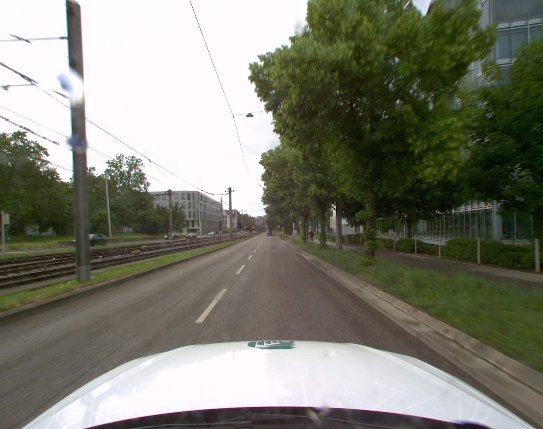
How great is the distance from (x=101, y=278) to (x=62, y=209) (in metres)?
45.9

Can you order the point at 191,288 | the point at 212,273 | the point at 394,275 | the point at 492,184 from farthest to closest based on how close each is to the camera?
the point at 492,184, the point at 212,273, the point at 191,288, the point at 394,275

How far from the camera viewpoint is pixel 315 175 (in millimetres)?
18177

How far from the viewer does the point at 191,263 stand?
14.3 meters

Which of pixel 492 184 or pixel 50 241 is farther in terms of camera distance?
pixel 50 241

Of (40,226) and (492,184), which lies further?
(40,226)

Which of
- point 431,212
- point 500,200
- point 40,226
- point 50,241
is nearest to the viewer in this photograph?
point 500,200

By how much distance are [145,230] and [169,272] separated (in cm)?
5956

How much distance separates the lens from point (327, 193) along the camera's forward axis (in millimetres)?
19402

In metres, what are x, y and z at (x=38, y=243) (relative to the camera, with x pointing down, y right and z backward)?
(3.76, -30.49, -37.15)

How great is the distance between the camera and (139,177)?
230ft

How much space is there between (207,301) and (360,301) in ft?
11.3

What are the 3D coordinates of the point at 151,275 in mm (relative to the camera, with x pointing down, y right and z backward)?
(2229, -4394, -10394)

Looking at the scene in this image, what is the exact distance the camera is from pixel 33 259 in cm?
1774

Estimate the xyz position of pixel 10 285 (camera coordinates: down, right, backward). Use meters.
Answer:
(2.15, -8.01, -8.63)

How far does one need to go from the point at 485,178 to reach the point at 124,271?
1557 cm

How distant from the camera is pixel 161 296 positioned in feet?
22.9

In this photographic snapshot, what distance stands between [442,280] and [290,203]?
21.3 metres

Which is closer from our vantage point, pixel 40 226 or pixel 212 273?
pixel 212 273

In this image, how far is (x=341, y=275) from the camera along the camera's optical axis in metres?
9.33

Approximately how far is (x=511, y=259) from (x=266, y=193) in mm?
20918

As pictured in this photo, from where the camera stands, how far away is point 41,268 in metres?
13.6

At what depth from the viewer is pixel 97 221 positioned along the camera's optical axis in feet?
170
